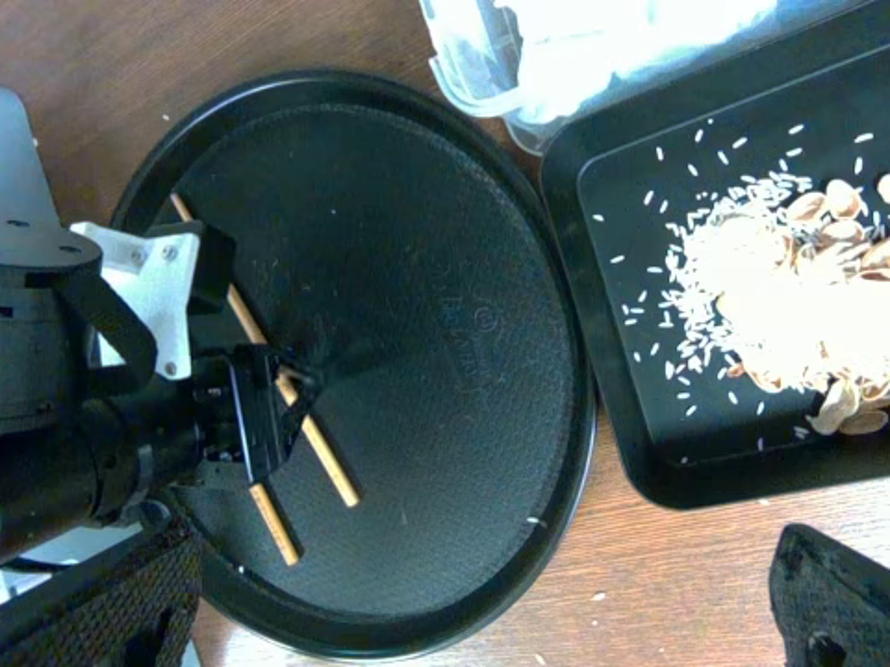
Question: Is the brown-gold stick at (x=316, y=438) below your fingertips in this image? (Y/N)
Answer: N

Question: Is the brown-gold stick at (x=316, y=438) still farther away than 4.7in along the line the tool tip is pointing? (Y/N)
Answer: Y

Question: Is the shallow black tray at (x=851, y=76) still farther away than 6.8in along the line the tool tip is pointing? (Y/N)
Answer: Y

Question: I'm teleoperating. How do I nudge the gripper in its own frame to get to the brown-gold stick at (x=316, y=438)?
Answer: left 11.0cm, down 15.4cm and forward 25.4cm

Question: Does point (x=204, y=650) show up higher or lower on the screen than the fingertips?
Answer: lower

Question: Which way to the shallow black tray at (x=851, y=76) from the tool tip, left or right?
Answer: right

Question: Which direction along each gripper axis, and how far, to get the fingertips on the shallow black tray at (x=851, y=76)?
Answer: right 16.7cm, up 6.4cm and forward 22.6cm

